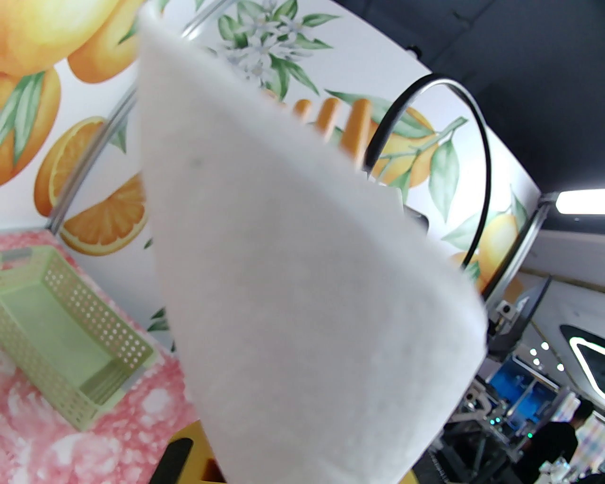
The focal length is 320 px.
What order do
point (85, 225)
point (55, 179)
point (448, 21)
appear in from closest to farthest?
1. point (55, 179)
2. point (85, 225)
3. point (448, 21)

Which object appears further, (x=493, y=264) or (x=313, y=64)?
(x=493, y=264)

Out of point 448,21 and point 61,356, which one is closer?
point 61,356

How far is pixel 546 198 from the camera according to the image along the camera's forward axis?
66.2cm

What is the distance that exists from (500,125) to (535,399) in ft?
11.707

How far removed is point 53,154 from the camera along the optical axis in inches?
20.63

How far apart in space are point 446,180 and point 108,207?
82.3cm

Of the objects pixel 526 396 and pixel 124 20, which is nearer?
pixel 124 20

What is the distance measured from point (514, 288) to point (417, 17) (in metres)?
3.637

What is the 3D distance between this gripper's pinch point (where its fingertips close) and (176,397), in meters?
0.541

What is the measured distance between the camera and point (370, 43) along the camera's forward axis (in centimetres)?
66.3

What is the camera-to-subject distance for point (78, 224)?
0.678 m

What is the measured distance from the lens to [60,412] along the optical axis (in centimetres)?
28.5

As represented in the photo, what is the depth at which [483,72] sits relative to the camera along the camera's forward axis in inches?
96.20

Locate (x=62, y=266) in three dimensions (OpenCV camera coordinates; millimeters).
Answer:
(-422, 42, 461)

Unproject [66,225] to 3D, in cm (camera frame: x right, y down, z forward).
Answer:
(-60.3, -4.7, 67.7)

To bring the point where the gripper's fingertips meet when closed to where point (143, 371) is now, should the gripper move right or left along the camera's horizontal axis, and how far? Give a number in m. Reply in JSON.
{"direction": "left", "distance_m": 0.222}

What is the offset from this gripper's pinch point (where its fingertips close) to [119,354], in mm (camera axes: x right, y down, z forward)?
(-303, 151, 383)

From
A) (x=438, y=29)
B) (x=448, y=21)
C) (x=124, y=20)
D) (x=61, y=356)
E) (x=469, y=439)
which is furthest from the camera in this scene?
(x=469, y=439)

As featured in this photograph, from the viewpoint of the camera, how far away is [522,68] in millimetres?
1965

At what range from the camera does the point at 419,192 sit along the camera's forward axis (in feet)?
2.285

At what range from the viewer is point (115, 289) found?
0.693 meters

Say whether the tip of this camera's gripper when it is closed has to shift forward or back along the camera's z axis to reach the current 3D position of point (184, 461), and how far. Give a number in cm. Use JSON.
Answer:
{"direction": "back", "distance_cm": 4.0}

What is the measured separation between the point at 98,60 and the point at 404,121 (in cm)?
69.6

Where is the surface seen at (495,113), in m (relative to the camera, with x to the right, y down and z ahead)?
(2.282, -1.469, 2.818)

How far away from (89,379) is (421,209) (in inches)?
29.70

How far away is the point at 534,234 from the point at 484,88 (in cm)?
289.0
